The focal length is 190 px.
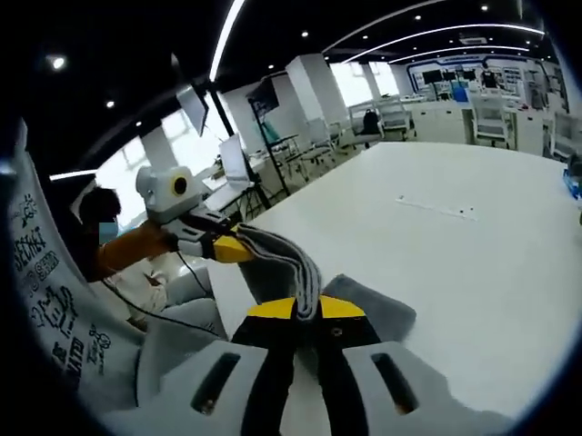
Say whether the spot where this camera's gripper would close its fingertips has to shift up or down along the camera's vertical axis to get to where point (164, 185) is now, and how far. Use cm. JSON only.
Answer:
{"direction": "up", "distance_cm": 8.8}

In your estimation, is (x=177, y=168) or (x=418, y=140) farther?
(x=418, y=140)

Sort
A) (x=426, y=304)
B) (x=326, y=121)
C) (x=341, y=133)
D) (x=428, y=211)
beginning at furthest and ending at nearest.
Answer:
(x=326, y=121), (x=341, y=133), (x=428, y=211), (x=426, y=304)

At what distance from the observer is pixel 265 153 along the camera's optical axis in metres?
2.798

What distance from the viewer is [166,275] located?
3.237 ft

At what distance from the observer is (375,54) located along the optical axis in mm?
4522

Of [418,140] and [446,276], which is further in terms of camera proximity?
[418,140]

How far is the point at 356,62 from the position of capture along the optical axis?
4685 mm

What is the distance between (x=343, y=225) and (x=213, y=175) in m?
2.996

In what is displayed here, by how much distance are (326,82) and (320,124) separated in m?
1.653

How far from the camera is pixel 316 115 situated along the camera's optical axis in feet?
13.957

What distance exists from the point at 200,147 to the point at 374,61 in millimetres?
6315

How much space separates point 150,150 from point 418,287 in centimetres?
526.9

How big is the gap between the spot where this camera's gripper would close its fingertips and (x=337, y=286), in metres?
0.246

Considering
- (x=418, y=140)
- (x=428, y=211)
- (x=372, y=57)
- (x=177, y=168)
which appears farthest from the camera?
(x=372, y=57)

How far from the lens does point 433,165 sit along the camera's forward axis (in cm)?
61.8

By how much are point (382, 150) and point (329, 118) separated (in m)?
3.683

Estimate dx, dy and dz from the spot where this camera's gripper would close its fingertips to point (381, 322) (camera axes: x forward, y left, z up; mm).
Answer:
(125, -118, -123)

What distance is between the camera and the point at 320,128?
3.363 metres

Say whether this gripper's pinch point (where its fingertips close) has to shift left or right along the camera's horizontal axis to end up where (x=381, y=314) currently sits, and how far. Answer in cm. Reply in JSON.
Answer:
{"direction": "right", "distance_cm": 12.1}

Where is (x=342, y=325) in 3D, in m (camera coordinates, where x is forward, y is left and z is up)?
(0.073, -0.018, -0.051)

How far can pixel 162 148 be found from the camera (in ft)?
11.808

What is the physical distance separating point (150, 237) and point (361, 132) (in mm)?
3073

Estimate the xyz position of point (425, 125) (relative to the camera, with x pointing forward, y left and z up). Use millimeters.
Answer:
(2103, -1754, 1214)

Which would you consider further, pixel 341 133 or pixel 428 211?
pixel 341 133

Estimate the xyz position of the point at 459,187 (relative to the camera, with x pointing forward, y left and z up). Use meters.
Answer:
(0.442, -0.492, 0.074)

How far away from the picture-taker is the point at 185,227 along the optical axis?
21.7cm
